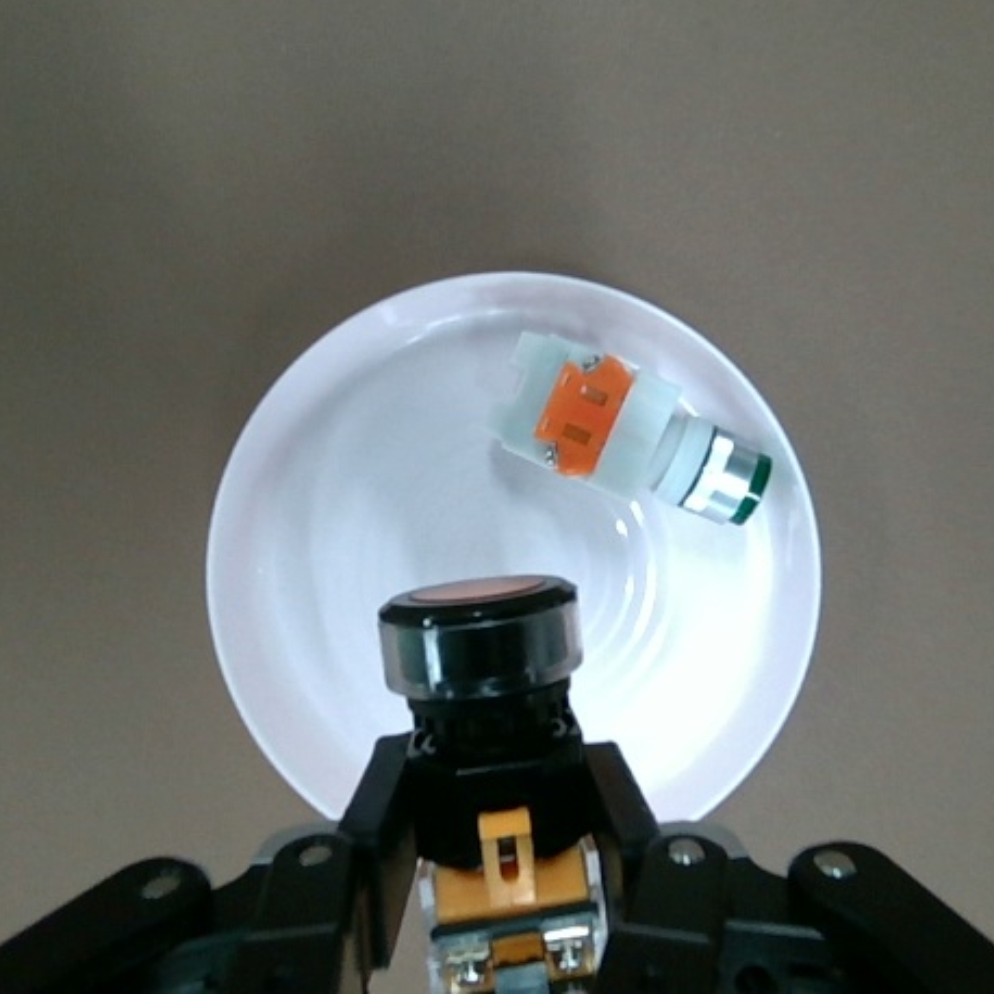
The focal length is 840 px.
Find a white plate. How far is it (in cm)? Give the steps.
Location: (367, 485)
Opposite edges: (209, 544), (817, 548)
Size in pixels = √((817 - 209)² + (548 - 544)²) = 608 px
True size ≈ 18.3 cm
Depth = focal length · true size / size in pixels = 840 · 18.3 / 608 = 25.3 cm
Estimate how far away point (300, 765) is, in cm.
25.9
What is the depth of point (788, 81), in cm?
26.2
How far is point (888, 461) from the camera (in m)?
0.27
